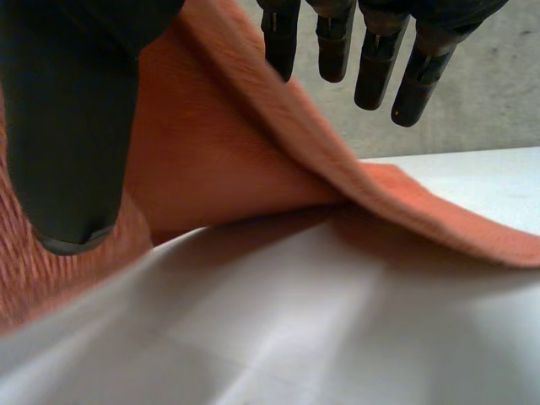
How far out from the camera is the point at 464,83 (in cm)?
53.6

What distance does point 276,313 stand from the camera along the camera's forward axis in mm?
219

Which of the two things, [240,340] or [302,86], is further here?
[302,86]

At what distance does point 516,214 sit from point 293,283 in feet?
0.682

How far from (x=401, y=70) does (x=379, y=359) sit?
1.789 feet

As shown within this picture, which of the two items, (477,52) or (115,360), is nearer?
(115,360)

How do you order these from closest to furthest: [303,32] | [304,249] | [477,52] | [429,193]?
1. [304,249]
2. [429,193]
3. [477,52]
4. [303,32]

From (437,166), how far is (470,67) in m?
0.177

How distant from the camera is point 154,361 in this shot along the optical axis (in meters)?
0.200

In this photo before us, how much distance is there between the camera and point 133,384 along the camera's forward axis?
186mm

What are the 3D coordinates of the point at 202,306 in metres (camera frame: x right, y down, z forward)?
(-0.047, 0.078, 0.243)

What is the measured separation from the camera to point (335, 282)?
0.238 m

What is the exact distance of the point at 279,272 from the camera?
0.864 feet

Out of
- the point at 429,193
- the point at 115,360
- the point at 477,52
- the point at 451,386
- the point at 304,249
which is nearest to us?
the point at 451,386

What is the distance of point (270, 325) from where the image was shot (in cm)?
21.0

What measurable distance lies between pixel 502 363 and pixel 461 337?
20mm

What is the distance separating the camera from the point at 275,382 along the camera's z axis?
168mm

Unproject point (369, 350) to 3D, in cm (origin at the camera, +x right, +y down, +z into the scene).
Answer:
(5.4, 7.9, 17.3)

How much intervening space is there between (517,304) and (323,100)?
0.560 metres

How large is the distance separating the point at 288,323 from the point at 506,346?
4.47 inches

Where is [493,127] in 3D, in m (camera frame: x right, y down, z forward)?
(0.367, -0.117, 0.534)

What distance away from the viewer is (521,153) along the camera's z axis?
0.485 m

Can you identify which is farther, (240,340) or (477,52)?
(477,52)
